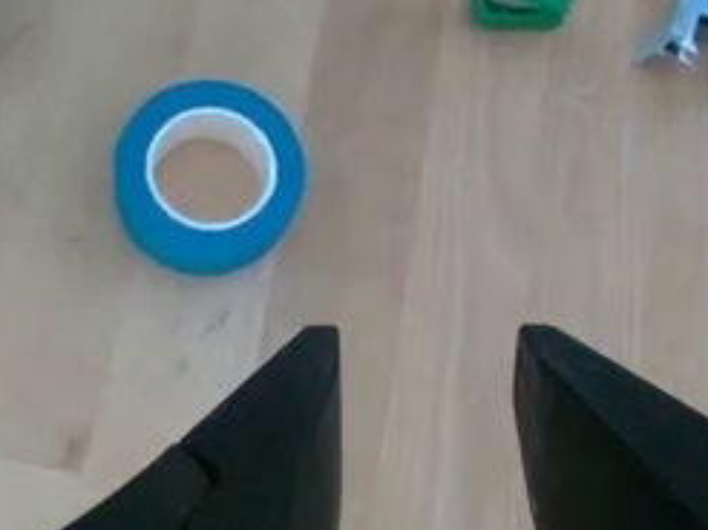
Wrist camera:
Which half of the frame is the better place to drop a tool that must not touch the blue tape roll, right or left?
right
Is the blue tape roll lost if only the right half of the frame is kept?
yes
